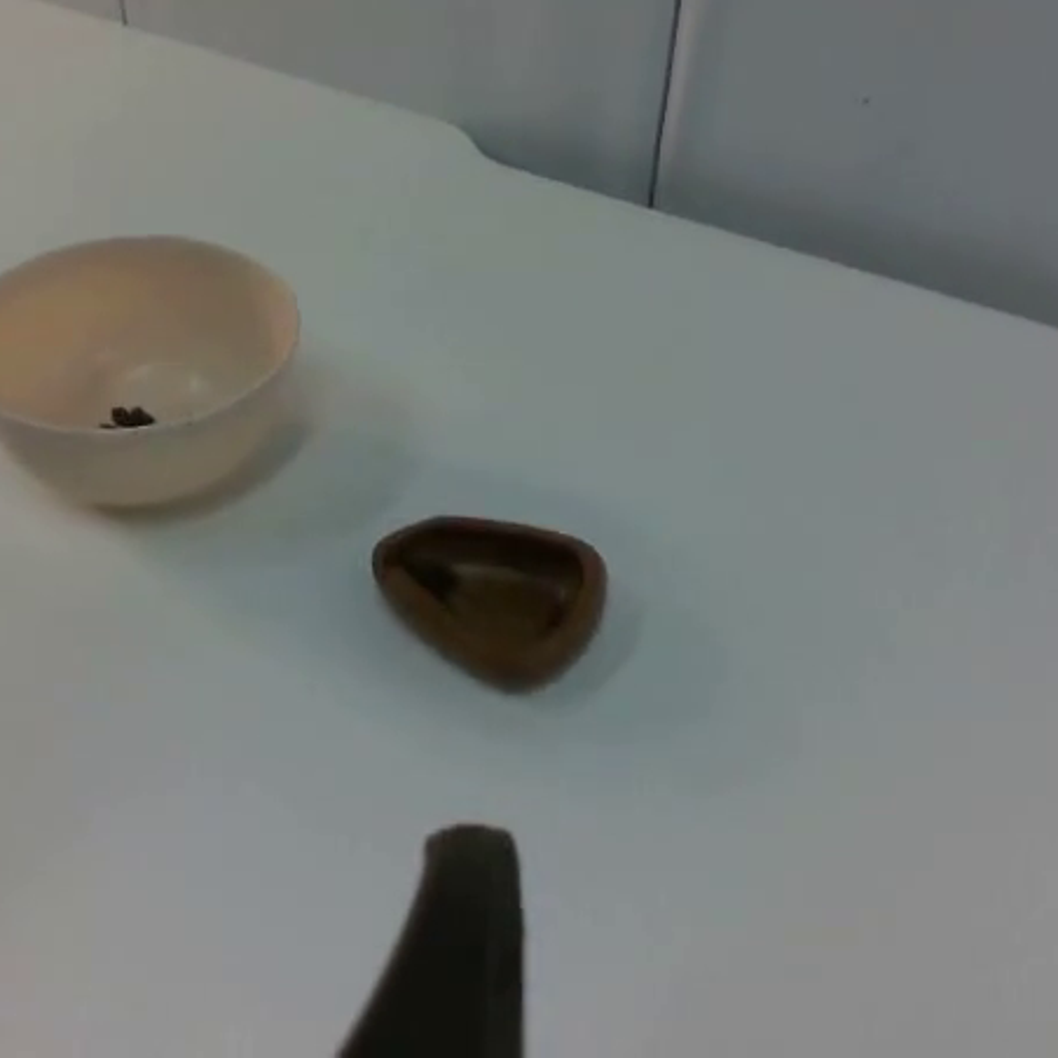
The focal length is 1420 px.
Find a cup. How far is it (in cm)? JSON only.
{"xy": [490, 598], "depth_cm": 56.9}
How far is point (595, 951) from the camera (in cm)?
45.8
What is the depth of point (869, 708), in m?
0.533
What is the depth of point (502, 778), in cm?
50.9
